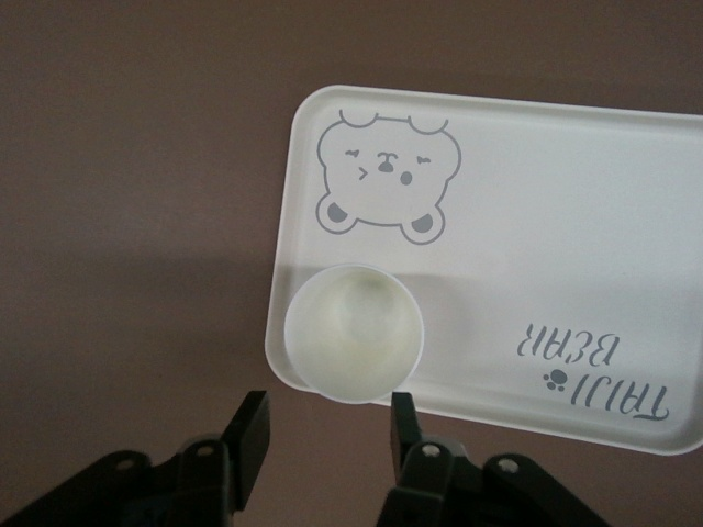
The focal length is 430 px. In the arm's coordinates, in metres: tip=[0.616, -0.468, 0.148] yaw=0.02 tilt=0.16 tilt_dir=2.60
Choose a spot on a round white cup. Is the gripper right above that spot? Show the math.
Round white cup: pixel (355, 328)
Spot straight below the gripper: (368, 351)
Offset right in the picture ≈ -0.010 m
Offset up in the picture ≈ 0.017 m
Picture right, in the arm's axes = (cos(yaw), sin(yaw)) = (cos(0.02), sin(0.02)) = (1.000, 0.020)
Picture up, in the arm's axes = (-sin(yaw), cos(yaw)) = (-0.020, 1.000)
Move = offset right × picture right + offset up × picture up = -0.010 × (1.000, 0.020) + 0.017 × (-0.020, 1.000) = (-0.010, 0.017) m
Target = tip + move = (0.616, -0.468) + (-0.010, 0.017) = (0.606, -0.451) m
Length of the move = √((-0.010)² + 0.017²) = 0.01972 m
Lined up (within 0.02 m)? 0.01972 < 0.02, so yes
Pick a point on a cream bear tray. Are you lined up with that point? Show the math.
Cream bear tray: pixel (538, 225)
Spot straight below the gripper: (368, 351)
Offset right in the picture ≈ 0.121 m
Offset up in the picture ≈ 0.089 m
Picture right, in the arm's axes = (cos(yaw), sin(yaw)) = (cos(0.02), sin(0.02)) = (1.000, 0.020)
Picture up, in the arm's axes = (-sin(yaw), cos(yaw)) = (-0.020, 1.000)
Move = offset right × picture right + offset up × picture up = 0.121 × (1.000, 0.020) + 0.089 × (-0.020, 1.000) = (0.119, 0.091) m
Target = tip + move = (0.616, -0.468) + (0.119, 0.091) = (0.735, -0.377) m
Length of the move = √(0.119² + 0.091²) = 0.150 m
Lined up (within 0.02 m)? 0.150 ≥ 0.02, so no
